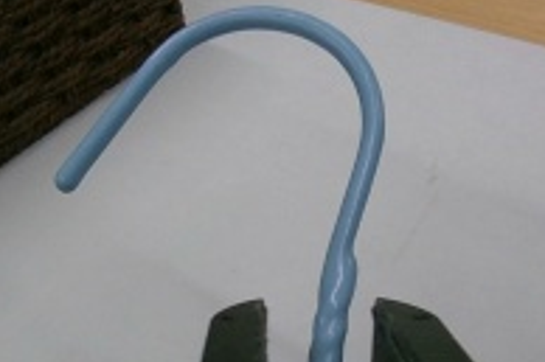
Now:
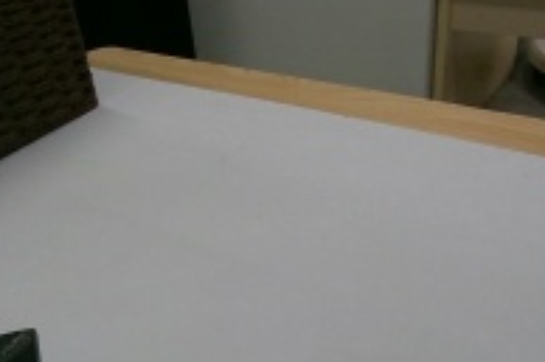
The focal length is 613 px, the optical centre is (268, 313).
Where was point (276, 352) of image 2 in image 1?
out of view
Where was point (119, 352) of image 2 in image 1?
out of view
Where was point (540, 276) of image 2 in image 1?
out of view
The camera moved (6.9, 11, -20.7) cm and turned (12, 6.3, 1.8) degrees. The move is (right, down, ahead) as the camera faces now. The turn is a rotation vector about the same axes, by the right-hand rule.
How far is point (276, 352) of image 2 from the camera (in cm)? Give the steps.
Match in image 1: out of view, so can't triangulate
Depth ≈ 29.6 cm
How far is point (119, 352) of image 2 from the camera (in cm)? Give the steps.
Match in image 1: out of view, so can't triangulate
Depth ≈ 30.8 cm
